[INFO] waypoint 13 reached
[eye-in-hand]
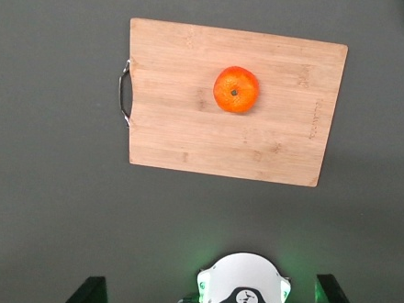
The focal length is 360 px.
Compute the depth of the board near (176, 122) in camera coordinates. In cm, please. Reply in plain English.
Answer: 59.6cm from the camera.
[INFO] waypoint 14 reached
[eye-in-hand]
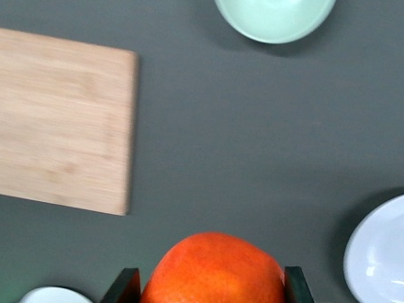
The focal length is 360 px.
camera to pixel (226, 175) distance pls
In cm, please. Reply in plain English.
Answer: Pixel (226, 175) sits about 51.5cm away.
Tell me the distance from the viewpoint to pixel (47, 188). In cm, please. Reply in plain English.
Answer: The depth is 54.9cm.
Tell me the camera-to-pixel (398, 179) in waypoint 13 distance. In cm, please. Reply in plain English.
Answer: 59.3cm.
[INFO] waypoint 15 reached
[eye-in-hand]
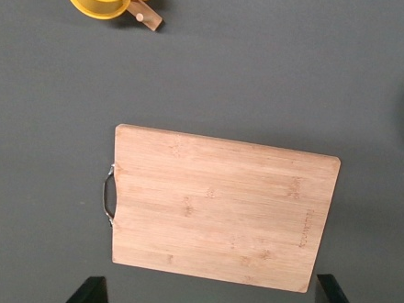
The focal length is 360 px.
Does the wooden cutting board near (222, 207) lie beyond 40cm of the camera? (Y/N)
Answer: Y
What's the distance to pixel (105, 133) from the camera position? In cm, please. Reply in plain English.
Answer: Pixel (105, 133) sits about 54.9cm away.
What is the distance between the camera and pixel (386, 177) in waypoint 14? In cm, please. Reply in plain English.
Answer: The depth is 48.0cm.
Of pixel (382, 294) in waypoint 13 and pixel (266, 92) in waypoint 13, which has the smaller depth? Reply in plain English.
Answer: Going with pixel (266, 92) in waypoint 13.
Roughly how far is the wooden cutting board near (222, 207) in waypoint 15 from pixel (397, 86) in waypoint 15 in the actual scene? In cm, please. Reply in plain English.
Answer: Around 30.3cm.
